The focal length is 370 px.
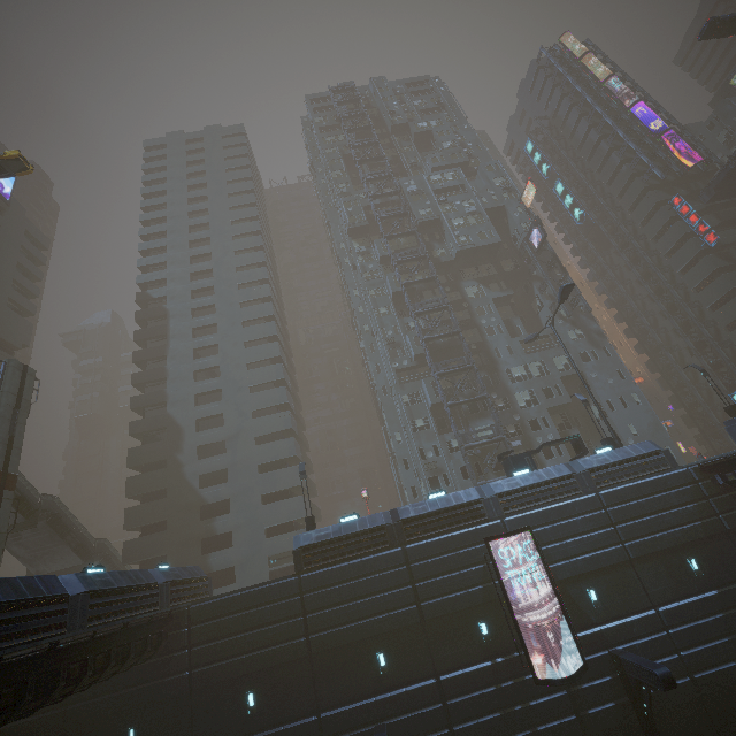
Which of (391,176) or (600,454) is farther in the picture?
(391,176)

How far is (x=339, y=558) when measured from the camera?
823 inches

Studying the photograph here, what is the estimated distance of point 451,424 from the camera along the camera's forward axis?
36.5 meters

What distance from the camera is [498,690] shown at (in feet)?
58.6

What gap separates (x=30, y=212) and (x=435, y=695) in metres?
109

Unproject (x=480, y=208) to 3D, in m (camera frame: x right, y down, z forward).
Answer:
(14.89, -21.15, 48.88)

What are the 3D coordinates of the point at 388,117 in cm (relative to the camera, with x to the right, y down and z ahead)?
(335, -4161, 6122)

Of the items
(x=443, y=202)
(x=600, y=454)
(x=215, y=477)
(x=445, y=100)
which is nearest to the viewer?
(x=600, y=454)

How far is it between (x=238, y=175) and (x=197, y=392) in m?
37.0

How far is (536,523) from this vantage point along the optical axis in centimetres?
2116

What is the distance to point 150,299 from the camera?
47219 mm

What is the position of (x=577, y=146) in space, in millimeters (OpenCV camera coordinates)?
(34397, -36282, 60312)

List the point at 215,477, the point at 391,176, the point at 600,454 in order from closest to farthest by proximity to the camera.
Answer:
the point at 600,454
the point at 215,477
the point at 391,176

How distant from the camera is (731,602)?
1923cm

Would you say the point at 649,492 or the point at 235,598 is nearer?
the point at 235,598

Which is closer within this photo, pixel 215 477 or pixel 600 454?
pixel 600 454

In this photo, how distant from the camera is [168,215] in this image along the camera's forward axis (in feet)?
177

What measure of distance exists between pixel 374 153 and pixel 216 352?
41.2 metres

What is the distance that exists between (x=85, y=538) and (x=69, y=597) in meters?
24.4

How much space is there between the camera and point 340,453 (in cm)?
7025

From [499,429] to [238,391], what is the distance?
91.4 ft

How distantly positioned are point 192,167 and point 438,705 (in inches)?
2788

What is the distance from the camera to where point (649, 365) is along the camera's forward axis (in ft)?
185
